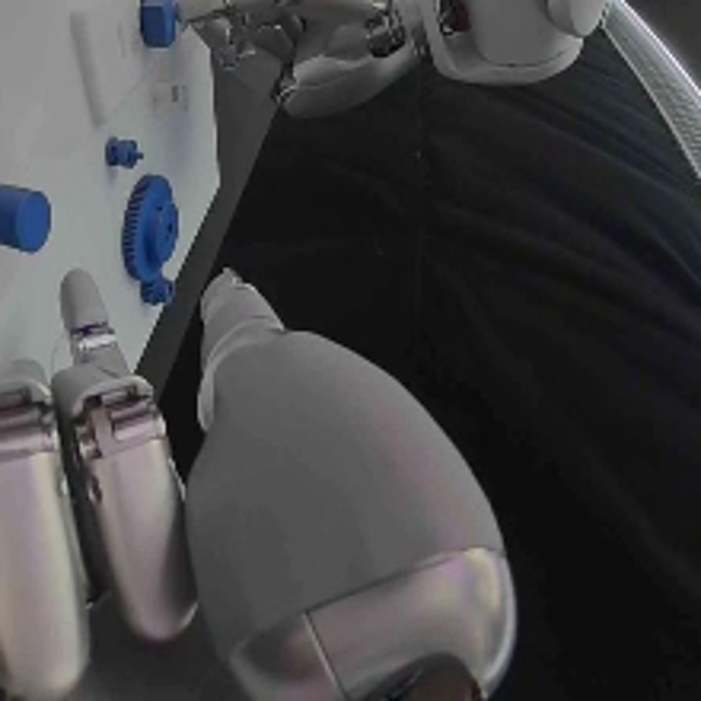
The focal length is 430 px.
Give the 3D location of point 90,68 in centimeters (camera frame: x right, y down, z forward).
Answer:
(-11.4, -10.6, 15.5)

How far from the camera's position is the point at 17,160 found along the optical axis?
12.4 cm

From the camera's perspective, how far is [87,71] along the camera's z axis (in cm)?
15.5

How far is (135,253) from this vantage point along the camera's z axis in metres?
0.245

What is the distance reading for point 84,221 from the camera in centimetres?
18.9

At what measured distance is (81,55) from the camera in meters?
0.148

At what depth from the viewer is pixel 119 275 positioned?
0.245 m

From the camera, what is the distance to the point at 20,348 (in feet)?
0.491

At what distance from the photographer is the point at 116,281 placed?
242 mm

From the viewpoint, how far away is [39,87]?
128 millimetres
